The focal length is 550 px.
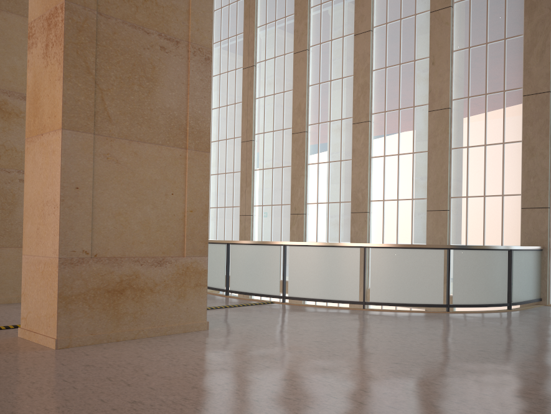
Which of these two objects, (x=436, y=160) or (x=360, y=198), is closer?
(x=436, y=160)

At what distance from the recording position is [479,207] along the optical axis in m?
18.1

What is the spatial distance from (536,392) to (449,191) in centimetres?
1290

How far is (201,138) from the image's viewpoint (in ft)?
35.9

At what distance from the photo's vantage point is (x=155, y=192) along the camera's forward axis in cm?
1017

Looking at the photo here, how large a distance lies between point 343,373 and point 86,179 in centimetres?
521

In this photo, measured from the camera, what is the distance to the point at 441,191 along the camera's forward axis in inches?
748

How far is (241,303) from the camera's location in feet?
50.9

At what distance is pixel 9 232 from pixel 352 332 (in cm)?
954

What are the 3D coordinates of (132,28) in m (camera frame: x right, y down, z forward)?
(-2.53, -3.14, 9.96)

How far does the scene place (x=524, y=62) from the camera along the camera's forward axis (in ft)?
56.8

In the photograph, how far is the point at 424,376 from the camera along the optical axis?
24.2 feet

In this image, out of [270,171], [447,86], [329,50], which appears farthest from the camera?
[270,171]

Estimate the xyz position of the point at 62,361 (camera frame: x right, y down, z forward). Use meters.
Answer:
(-3.06, 2.22, 7.86)

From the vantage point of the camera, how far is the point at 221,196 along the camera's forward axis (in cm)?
2754

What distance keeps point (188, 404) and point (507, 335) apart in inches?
294

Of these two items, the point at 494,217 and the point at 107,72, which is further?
the point at 494,217

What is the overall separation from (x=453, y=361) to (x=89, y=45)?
7779 mm

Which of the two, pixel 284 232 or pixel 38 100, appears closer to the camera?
pixel 38 100

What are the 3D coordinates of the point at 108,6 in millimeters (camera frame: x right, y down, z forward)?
(-2855, -3419, 9646)

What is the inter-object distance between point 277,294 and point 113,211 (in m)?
7.31

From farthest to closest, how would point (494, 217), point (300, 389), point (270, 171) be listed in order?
point (270, 171)
point (494, 217)
point (300, 389)

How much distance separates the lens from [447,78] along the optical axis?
19.1m
